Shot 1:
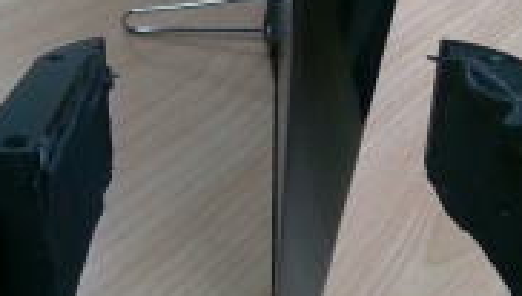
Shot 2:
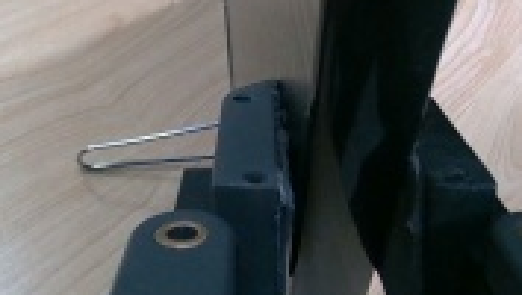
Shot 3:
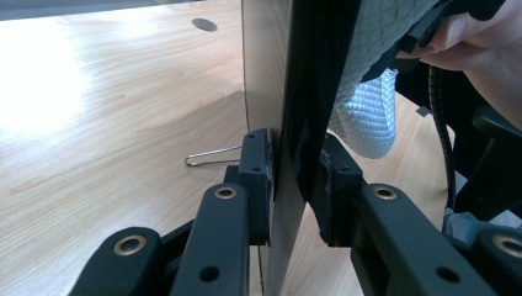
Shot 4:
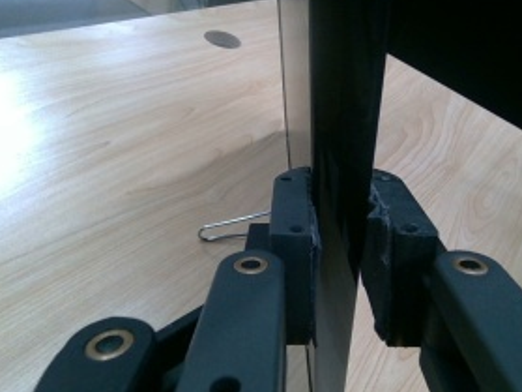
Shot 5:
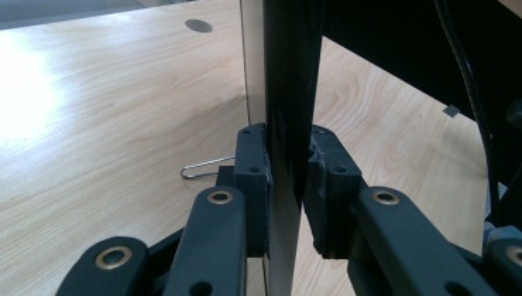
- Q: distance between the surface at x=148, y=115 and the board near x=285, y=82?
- 0.298 m
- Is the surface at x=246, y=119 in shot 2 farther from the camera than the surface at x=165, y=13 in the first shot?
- No
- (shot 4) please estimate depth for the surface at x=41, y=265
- 0.260 m
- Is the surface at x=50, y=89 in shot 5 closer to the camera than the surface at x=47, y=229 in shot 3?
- No
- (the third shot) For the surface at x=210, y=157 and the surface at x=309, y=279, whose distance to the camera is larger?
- The surface at x=210, y=157
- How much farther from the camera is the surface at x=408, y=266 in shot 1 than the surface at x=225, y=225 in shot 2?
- 0.195 m
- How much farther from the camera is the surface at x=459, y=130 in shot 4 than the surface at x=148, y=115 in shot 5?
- 0.180 m
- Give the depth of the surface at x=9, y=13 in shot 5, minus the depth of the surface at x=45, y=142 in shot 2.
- 1.130 m
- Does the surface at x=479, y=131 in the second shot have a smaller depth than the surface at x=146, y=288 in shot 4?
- No
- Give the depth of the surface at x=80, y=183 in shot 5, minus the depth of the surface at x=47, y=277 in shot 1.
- 0.182 m
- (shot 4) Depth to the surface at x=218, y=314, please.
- 0.063 m
